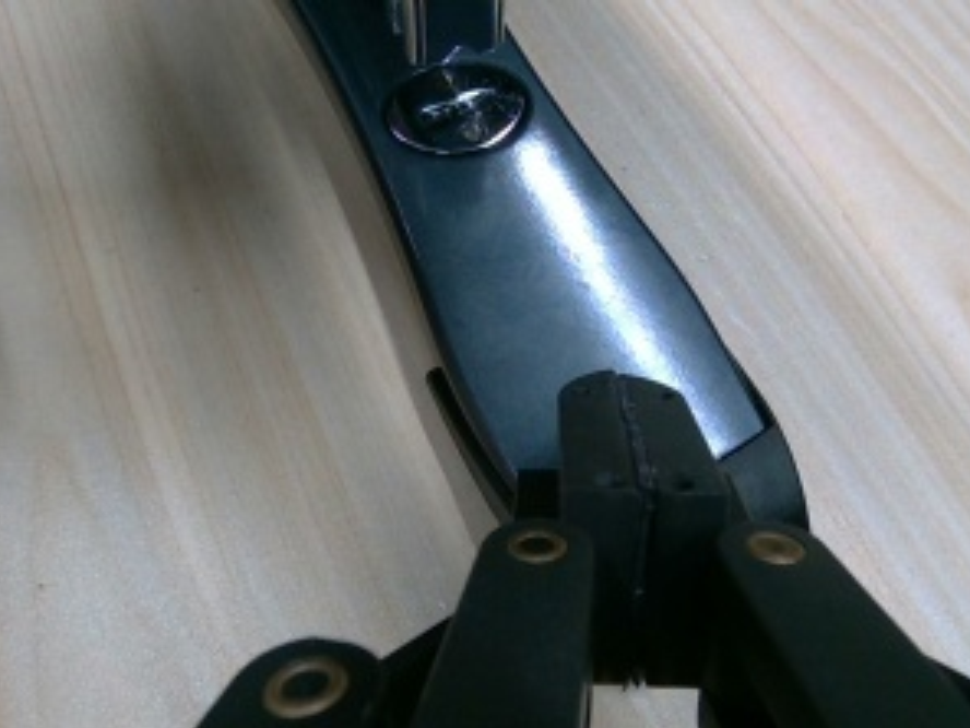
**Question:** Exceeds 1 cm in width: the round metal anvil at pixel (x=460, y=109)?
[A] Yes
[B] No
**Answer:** A

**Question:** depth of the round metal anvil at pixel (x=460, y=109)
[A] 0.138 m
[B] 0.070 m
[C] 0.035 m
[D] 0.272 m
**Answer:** A

